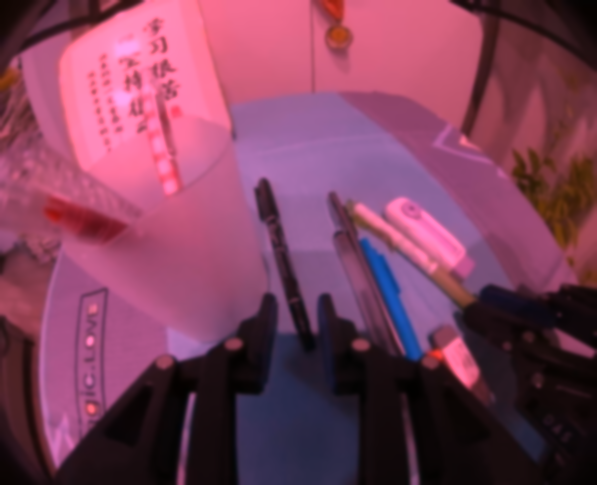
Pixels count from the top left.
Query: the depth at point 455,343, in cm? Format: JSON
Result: {"result_cm": 9.8}
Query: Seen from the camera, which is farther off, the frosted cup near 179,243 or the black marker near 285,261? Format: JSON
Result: {"result": "black marker"}
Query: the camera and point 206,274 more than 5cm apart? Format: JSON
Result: {"result": true}
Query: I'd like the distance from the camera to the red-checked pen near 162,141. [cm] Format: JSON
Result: {"result_cm": 7.8}
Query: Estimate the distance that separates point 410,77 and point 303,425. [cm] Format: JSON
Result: {"result_cm": 71.9}
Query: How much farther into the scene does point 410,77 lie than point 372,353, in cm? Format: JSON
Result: {"result_cm": 37.5}
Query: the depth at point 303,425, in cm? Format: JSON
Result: {"result_cm": 8.8}
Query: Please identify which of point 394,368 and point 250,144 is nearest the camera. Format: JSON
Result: {"result": "point 394,368"}
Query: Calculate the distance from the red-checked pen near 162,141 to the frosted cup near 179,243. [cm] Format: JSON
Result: {"result_cm": 5.3}
